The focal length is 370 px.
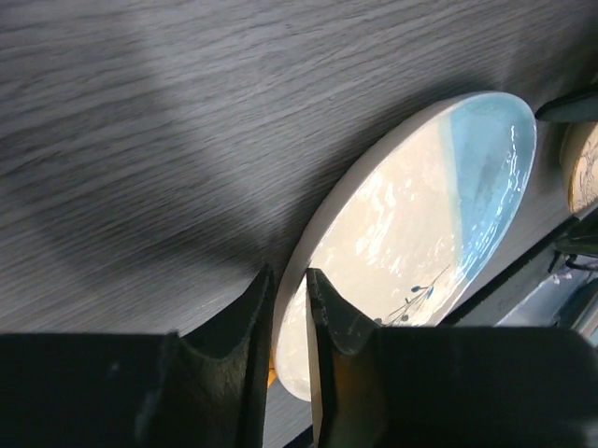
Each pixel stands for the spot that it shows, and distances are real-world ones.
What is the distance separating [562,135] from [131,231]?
1.056 ft

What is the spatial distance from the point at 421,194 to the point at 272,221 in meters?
0.090

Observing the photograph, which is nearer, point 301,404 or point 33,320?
point 33,320

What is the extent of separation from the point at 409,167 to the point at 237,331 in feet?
0.405

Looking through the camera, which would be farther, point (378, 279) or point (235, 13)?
point (378, 279)

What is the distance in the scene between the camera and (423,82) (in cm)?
15.4

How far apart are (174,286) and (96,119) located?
6.4cm

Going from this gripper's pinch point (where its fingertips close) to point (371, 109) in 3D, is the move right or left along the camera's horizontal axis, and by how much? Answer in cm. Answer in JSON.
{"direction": "right", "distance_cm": 3.1}

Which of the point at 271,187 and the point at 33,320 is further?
the point at 271,187

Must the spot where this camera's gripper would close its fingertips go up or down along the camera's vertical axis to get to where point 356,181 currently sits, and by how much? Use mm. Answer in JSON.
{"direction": "up", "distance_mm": 36}

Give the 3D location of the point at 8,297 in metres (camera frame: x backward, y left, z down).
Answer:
(-0.098, 0.079, 0.019)

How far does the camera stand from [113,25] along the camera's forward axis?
0.265 ft

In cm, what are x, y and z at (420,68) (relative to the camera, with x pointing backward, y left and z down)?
(-14.8, -4.9, -6.4)

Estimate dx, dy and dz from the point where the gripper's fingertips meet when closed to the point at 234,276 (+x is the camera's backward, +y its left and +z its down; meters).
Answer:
(0.002, 0.023, 0.002)

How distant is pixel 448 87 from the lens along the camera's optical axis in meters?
0.166

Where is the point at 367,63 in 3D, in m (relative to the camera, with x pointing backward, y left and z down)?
(-0.130, -0.024, -0.058)

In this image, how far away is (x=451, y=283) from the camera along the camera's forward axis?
0.286 metres

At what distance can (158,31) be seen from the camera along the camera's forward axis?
8.6 centimetres

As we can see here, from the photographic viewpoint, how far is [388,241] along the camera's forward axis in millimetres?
196

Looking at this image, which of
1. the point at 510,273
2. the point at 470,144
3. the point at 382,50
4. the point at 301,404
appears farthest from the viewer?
the point at 510,273

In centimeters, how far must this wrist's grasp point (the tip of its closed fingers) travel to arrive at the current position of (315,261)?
1.9

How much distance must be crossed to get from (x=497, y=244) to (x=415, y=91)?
0.577 ft

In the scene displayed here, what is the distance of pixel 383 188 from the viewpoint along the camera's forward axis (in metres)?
0.168

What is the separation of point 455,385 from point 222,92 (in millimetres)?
96

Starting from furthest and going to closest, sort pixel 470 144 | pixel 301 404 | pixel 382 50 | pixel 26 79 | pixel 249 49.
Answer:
pixel 301 404, pixel 470 144, pixel 382 50, pixel 249 49, pixel 26 79

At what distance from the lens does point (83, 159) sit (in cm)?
9.1

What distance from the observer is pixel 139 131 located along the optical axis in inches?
3.78
